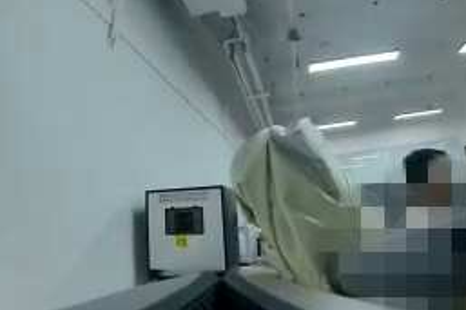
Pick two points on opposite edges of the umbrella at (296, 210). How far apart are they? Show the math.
Physical span ≈ 6.4 cm
Edges: (258, 230), (347, 185)
Span in the image = √((347 - 258)² + (230 - 185)²) = 100 px
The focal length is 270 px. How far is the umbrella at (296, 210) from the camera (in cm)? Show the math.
Distance from the camera = focal length × physical span / span in the image = 270 × 6.4 / 100 = 17.3 cm
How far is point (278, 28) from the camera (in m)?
3.609
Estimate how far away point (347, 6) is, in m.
3.250
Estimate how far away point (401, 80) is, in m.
5.113
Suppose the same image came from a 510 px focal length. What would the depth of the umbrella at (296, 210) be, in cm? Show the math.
Distance from the camera = focal length × physical span / span in the image = 510 × 6.4 / 100 = 32.6 cm
